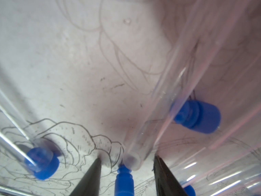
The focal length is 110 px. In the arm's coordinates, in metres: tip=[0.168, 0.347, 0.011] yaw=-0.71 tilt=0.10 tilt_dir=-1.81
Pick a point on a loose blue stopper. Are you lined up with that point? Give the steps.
Loose blue stopper: pixel (123, 184)
Where the gripper would land: (129, 165)
Gap right in the image ≈ -0.005 m
Gap up in the image ≈ -0.004 m
Image right, in the arm's axes = (cos(yaw), sin(yaw)) = (cos(-0.71), sin(-0.71)) = (0.758, -0.652)
Image up, in the arm's axes = (-sin(yaw), cos(yaw)) = (0.652, 0.758)
Move = gap right × image right + gap up × image up = -0.005 × (0.758, -0.652) + (-0.004) × (0.652, 0.758) = (-0.006, 0.000) m
Goal = tip + move = (0.168, 0.347) + (-0.006, 0.000) = (0.162, 0.347) m
Distance to move = √((-0.006)² + 0.000²) = 0.006 m
Lined up (within 0.02 m)? 0.006 < 0.02, so yes
